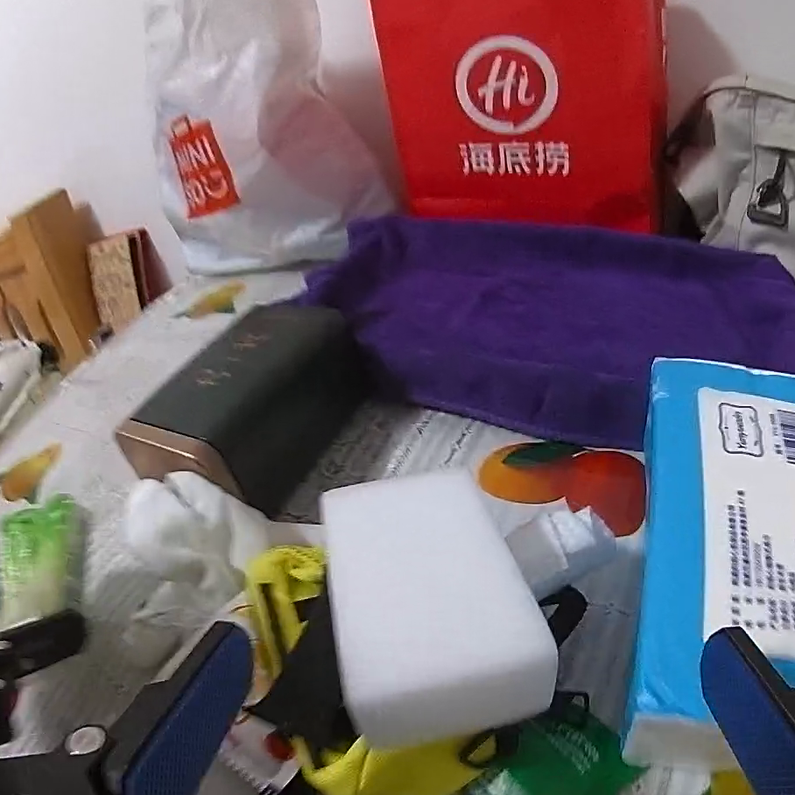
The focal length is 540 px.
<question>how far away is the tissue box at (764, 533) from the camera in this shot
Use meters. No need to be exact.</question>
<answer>0.15 m.</answer>
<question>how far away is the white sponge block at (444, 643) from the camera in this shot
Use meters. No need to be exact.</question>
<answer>0.12 m.</answer>
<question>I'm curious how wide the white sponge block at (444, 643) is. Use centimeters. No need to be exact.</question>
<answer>5 cm.</answer>
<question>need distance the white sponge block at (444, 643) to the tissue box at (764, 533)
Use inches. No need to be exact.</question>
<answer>4 in.</answer>
